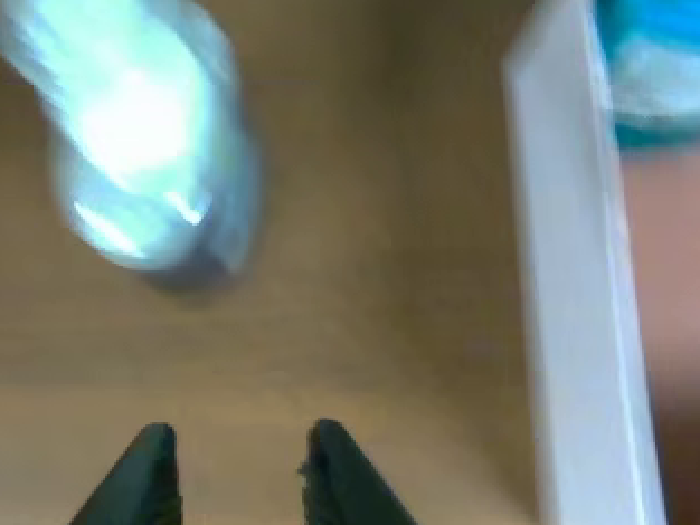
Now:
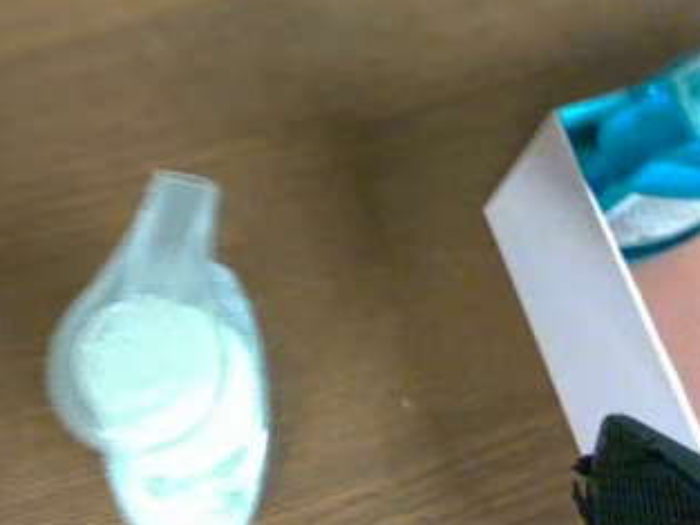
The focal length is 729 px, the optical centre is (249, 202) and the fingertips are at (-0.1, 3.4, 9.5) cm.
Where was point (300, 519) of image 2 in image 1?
[255, 313]
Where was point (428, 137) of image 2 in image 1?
out of view
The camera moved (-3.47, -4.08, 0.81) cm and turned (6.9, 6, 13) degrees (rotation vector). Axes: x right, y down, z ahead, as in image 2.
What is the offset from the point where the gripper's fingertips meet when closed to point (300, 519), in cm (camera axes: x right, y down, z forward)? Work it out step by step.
Match in image 1: (255, 313)
Lens distortion: small
Corrected for the turn = (255, 313) rotated by (-6.9, -6, -13) degrees = (214, 409)
Disparity in y = 409 − 519 = -110 px
Pixels from centre = 409 − 202 = 207 px
Depth = (focal length × move down − pixels from centre × move ahead) ÷ disparity = (729 × (-4.08) − 207 × 0.81) ÷ (-110) = (-2974.32 − 167.67) ÷ (-110) = -3141.99 ÷ (-110) = 28.6 cm
Right of the camera = (x − centre x) × depth ÷ focal length = (300 − 249) × 28.6 ÷ 729 = 2.0 cm
Down from the camera = (y − centre y) × depth ÷ focal length = (519 − 202) × 28.6 ÷ 729 = 12.4 cm
From the fingertips = (right, down, depth) − fingertips = (2.0, 12.4, 28.6) − (-0.1, 3.4, 9.5) = (2.1, 9.0, 19.1) cm
Is that point where the fingertips would close? no
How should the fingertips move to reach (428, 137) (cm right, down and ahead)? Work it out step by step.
Match in image 1: out of view, so can't triangulate
Depth by eye ≈ 33.4 cm
Right of the camera = (x − centre x) × depth ÷ focal length = (428 − 249) × 33.4 ÷ 729 = 8.2 cm
Down from the camera = (y − centre y) × depth ÷ focal length = (137 − 202) × 33.4 ÷ 729 = -3.0 cm
From the fingertips = (right, down, depth) − fingertips = (8.2, -3.0, 33.4) − (-0.1, 3.4, 9.5) = (8.3, -6.4, 23.9) cm
Is that point where the fingertips would close? no
